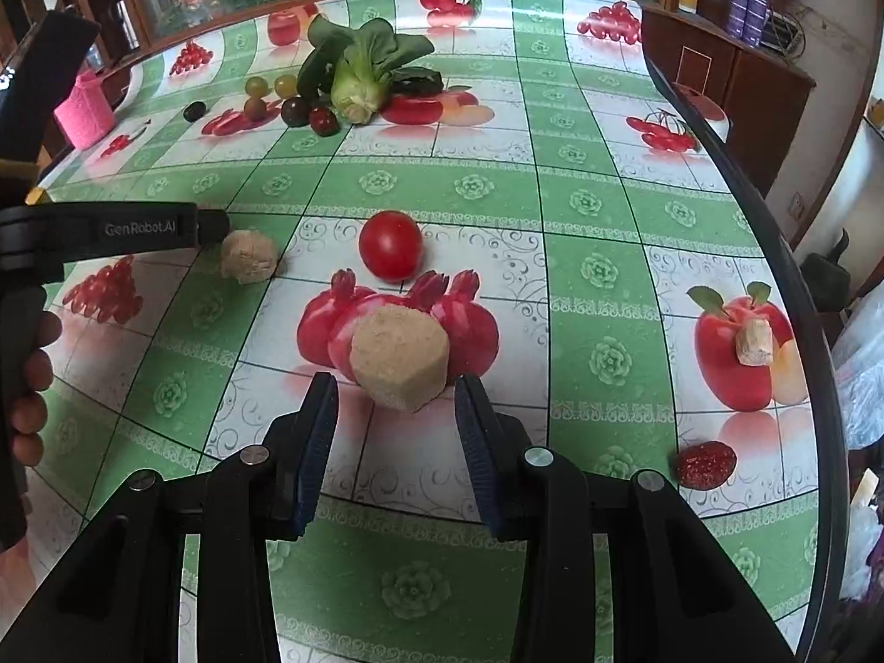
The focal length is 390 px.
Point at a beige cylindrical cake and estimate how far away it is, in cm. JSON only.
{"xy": [400, 350], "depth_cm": 12.0}
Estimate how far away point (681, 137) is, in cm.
23.1
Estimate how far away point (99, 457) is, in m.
0.134
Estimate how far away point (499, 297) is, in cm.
16.6
